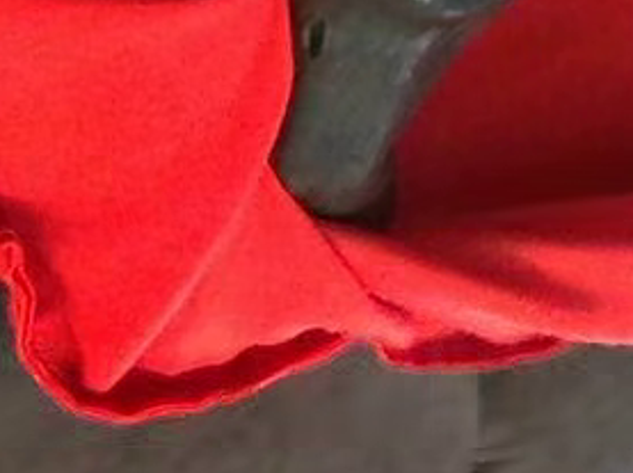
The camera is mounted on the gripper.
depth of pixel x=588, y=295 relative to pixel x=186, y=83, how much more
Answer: Roughly 2.7 centimetres.
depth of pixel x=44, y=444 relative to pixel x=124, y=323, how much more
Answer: Roughly 36.0 centimetres.
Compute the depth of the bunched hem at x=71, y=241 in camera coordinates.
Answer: Roughly 7.2 centimetres.
